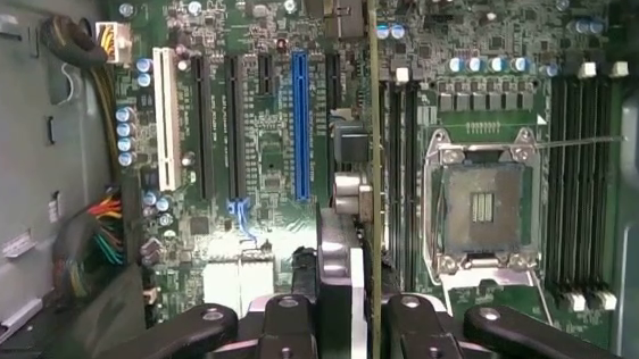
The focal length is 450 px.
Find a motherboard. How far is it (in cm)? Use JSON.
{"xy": [239, 91], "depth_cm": 27.1}
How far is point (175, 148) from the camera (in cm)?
27.3
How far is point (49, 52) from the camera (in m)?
0.222
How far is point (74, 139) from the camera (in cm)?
24.3
